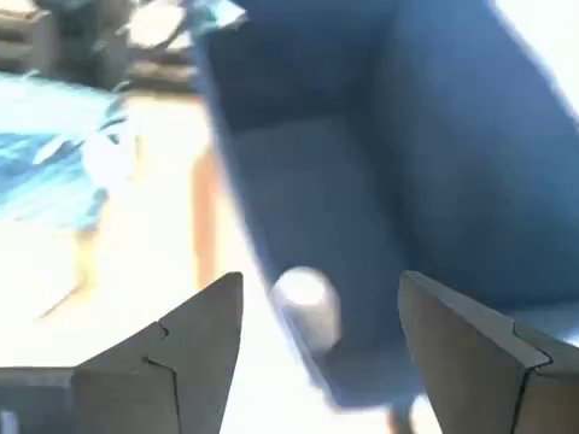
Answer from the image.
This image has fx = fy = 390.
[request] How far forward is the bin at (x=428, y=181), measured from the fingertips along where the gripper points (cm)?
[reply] 34.4
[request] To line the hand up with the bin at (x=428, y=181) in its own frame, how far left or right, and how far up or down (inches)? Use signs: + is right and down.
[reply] +6.1, +2.4
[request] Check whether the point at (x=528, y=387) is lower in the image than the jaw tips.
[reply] yes
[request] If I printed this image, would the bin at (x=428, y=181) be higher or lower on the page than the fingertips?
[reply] higher
